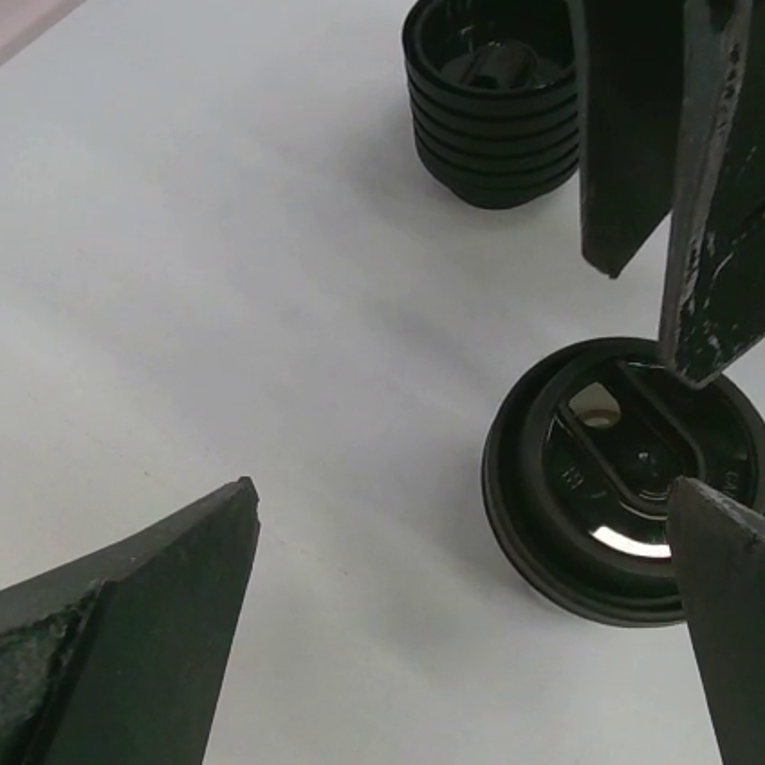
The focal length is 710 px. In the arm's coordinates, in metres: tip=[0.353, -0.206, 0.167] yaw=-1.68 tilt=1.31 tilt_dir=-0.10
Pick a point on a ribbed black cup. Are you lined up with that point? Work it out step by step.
Ribbed black cup: at (488, 42)
Going straight down, the gripper lands at: (473, 616)
Error right in the picture ≈ 0.011 m
Error up in the picture ≈ 0.258 m
Picture right, in the arm's axes = (cos(yaw), sin(yaw)) = (cos(-1.68), sin(-1.68)) = (-0.109, -0.994)
Picture up, in the arm's axes = (-sin(yaw), cos(yaw)) = (0.994, -0.109)
Move = error right × picture right + error up × picture up = 0.011 × (-0.109, -0.994) + 0.258 × (0.994, -0.109) = (0.255, -0.039) m
New position = tip + move = (0.353, -0.206) + (0.255, -0.039) = (0.608, -0.245) m
Length of the move = √(0.255² + (-0.039)²) = 0.258 m
Lined up (within 0.02 m)? 0.258 ≥ 0.02, so no
